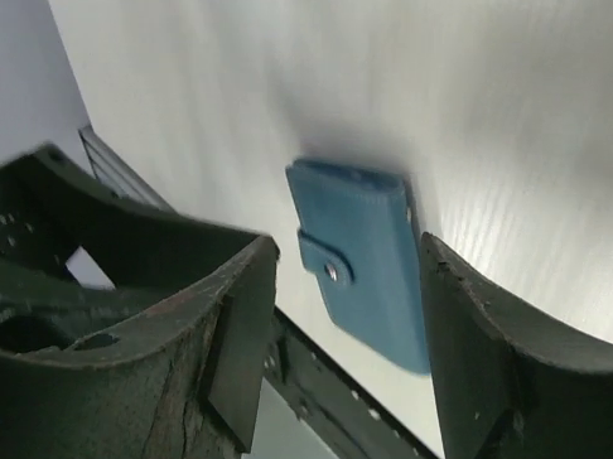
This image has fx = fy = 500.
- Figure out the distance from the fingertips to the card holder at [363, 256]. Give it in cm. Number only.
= 8.0
